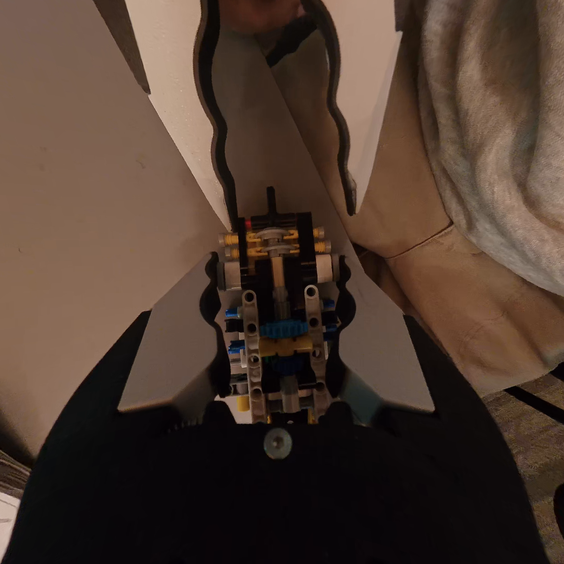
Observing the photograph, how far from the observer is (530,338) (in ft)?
0.66

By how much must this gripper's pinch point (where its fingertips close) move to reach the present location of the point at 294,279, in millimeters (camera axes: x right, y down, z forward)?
(7, 13, -26)

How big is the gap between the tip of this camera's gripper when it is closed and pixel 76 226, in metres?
0.14

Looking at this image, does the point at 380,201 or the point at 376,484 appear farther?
the point at 380,201

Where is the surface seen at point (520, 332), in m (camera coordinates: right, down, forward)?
(0.201, 0.043, 0.200)

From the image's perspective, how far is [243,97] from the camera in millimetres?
149

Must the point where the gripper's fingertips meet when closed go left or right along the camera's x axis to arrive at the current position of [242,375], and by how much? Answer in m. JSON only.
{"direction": "left", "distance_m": 0.022}

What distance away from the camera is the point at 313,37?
15.0cm

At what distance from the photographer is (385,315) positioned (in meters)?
0.09

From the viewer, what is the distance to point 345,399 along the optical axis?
73 mm

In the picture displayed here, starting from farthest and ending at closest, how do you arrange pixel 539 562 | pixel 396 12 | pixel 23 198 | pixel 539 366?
1. pixel 539 366
2. pixel 23 198
3. pixel 396 12
4. pixel 539 562

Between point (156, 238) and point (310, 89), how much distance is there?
0.461 ft

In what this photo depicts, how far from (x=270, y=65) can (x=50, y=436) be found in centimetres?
20.5

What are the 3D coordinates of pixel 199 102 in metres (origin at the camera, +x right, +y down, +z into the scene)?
(-0.031, -0.067, 0.088)

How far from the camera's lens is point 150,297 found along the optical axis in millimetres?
159

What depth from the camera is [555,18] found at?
76 millimetres

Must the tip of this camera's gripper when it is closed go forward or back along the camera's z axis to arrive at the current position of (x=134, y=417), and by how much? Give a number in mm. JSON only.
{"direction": "back", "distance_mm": 94}

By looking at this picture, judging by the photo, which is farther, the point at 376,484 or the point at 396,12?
the point at 396,12

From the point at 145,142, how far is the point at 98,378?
14.6cm

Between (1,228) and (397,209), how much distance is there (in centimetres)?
27.3

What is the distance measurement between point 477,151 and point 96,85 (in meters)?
0.22

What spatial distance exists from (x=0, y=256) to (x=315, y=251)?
0.20 m

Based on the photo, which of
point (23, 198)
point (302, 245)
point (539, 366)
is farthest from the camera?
point (539, 366)

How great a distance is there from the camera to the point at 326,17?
0.07 meters

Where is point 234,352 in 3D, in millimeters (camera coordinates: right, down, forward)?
(-29, 43, 143)

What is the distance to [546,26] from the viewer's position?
0.08m

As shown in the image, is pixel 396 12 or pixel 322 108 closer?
pixel 396 12
